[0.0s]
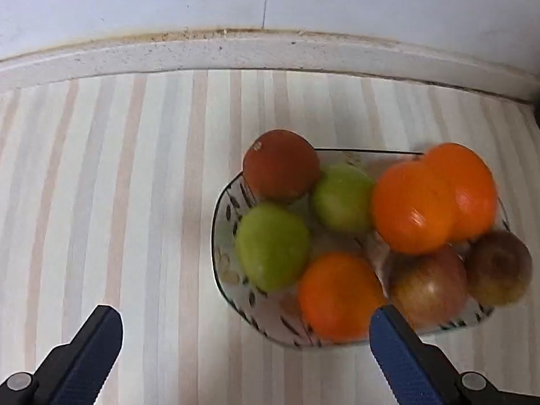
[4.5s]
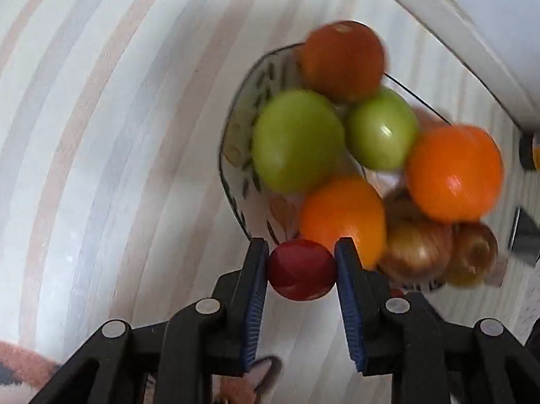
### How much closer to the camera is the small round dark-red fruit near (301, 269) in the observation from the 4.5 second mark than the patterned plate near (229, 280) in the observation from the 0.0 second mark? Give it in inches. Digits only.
5.8

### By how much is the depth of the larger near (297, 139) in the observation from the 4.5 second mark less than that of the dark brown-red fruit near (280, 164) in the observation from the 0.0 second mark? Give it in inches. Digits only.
2.9

